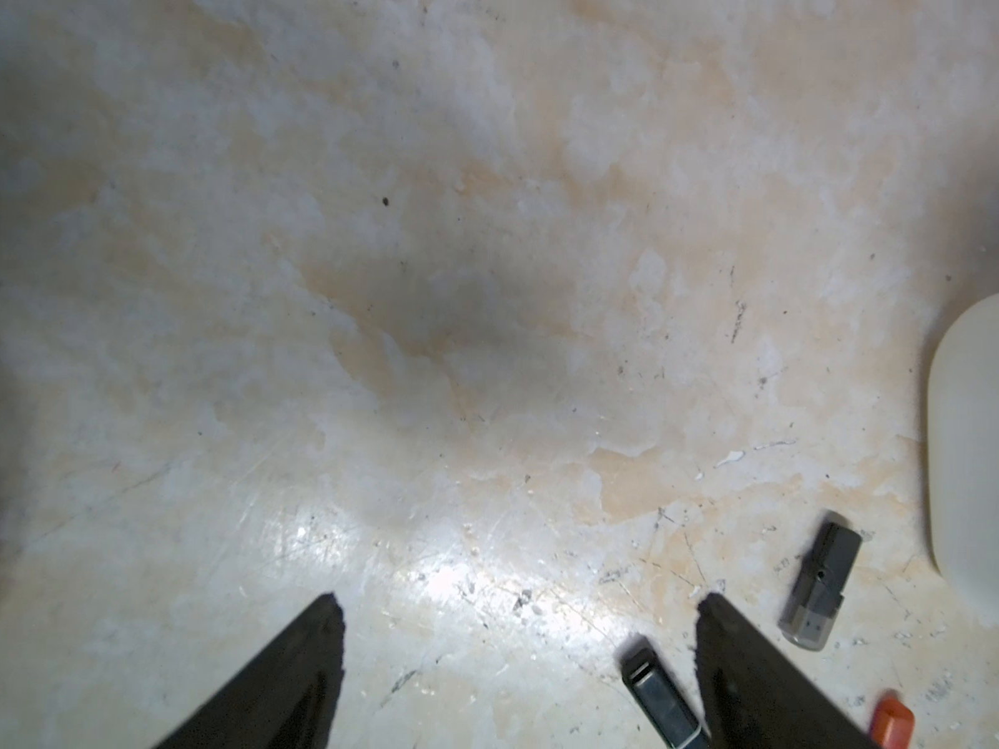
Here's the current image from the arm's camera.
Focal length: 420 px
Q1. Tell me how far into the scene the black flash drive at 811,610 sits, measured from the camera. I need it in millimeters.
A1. 186

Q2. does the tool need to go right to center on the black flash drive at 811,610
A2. Yes

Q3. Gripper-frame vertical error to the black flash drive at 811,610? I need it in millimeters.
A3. down by 83

